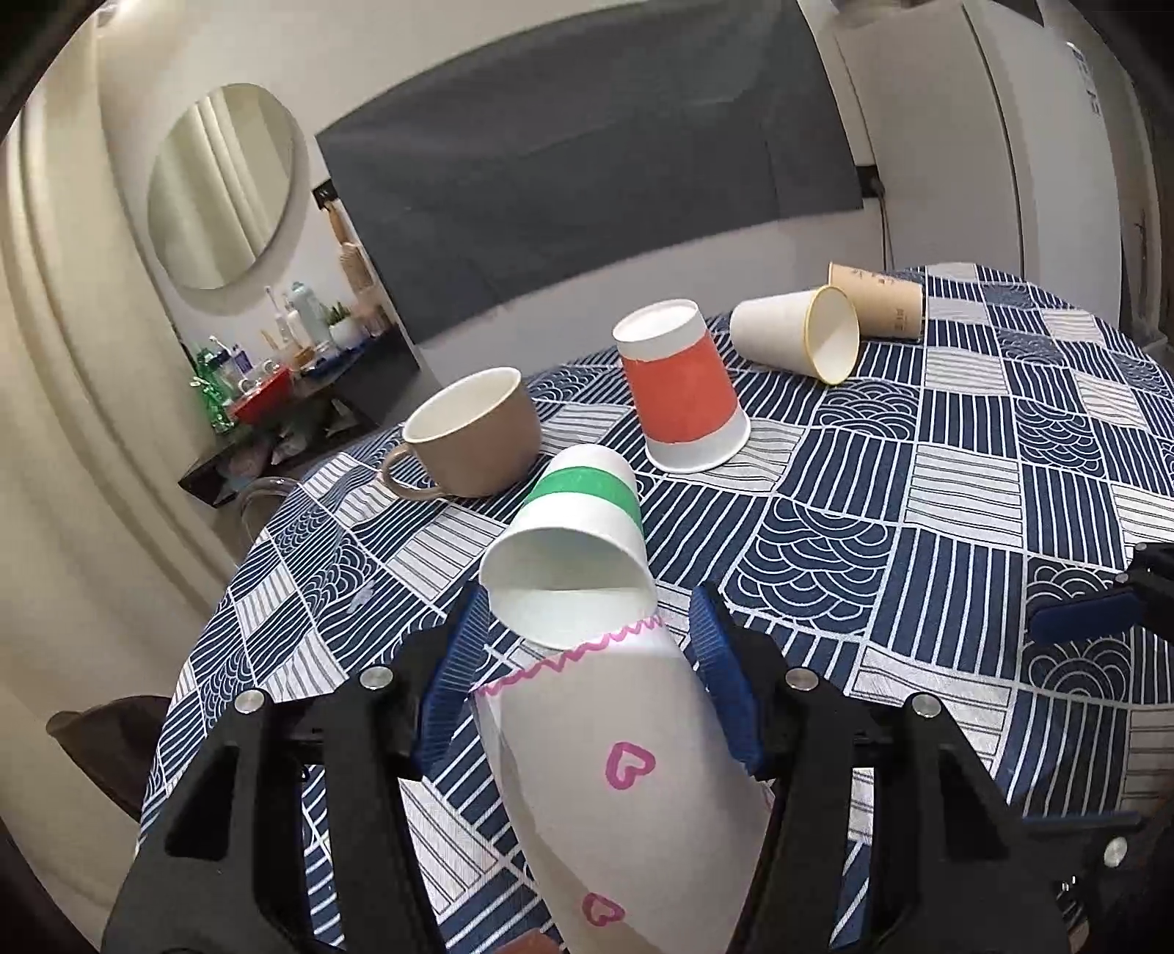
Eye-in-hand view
Which horizontal direction in the frame leads the brown cup at (475, 435) to the yellow-rimmed cup at (805, 332)? Right.
Given the orange-banded cup at (695, 422), is the brown cup at (475, 435) left or right of it in the image? Left.
Given a 30 millimetres finger opening, is the orange-banded cup at (695, 422) narrow enough? No.
